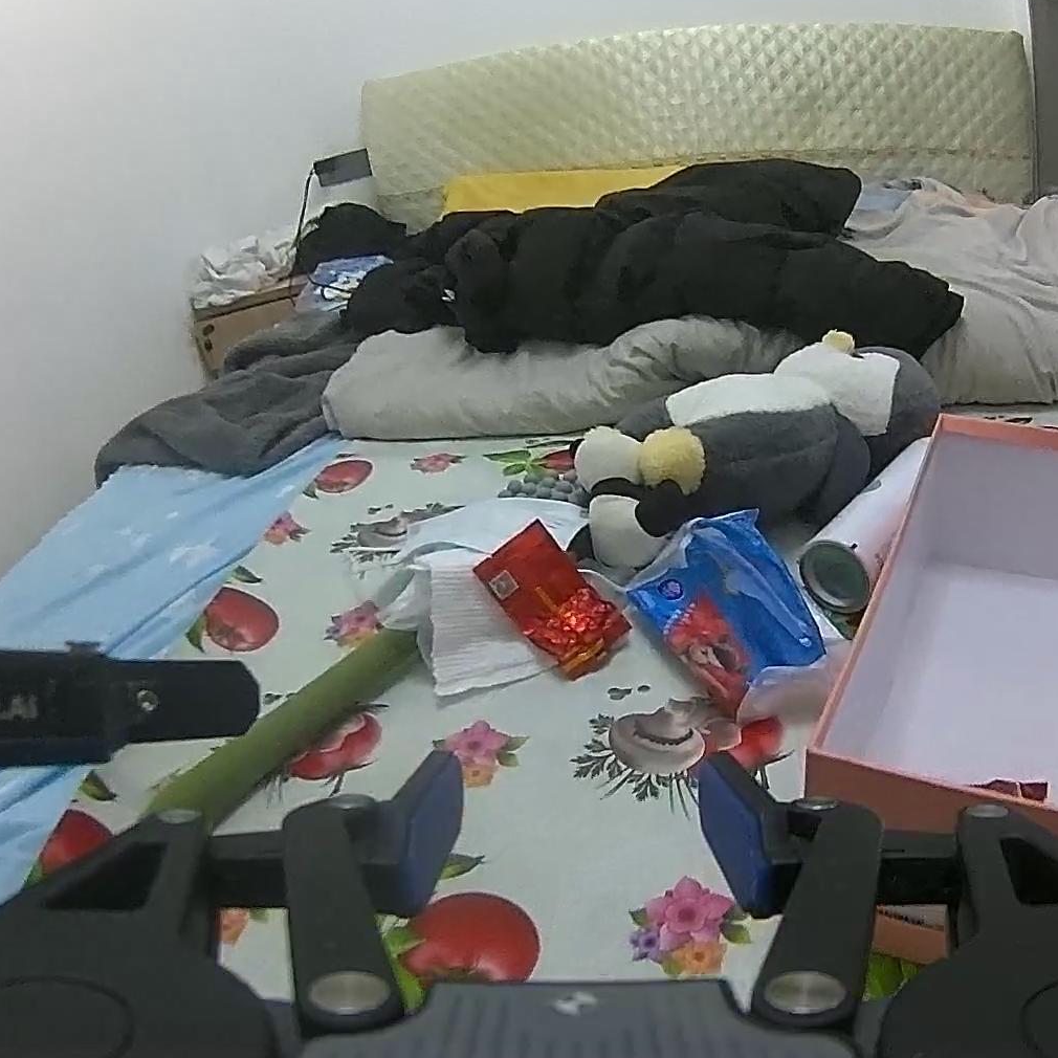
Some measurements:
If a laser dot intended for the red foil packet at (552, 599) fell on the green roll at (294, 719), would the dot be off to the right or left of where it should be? left
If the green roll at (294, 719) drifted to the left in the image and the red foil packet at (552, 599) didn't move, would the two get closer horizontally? no
